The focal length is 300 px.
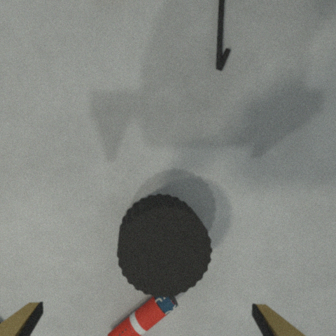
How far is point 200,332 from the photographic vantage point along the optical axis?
215 mm

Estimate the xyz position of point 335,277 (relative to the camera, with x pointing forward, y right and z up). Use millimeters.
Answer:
(222, 120, -79)

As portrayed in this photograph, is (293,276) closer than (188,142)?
No

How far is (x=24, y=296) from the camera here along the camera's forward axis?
7.71 inches

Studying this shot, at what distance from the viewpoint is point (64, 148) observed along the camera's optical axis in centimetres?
18.6

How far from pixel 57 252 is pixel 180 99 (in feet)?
0.417

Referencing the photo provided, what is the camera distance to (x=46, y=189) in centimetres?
18.8

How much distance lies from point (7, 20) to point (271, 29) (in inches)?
6.29

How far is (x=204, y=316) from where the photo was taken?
21.4cm

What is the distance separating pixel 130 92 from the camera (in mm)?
187

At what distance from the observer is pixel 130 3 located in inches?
7.10

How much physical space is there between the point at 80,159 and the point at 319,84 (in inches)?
6.39

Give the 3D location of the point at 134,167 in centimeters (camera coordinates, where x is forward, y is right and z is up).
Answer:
(19.4, -2.2, 0.0)

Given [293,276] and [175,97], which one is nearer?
[175,97]

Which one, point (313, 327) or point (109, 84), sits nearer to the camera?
point (109, 84)

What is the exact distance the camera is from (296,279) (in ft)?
0.717

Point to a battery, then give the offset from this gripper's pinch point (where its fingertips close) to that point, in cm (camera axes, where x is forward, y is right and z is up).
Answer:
(145,316), offset (8.3, -0.7, -4.4)

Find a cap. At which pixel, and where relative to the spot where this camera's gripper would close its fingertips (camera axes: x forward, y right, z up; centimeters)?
[163, 247], offset (5.9, 0.5, 0.7)

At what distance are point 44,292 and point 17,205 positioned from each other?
61mm
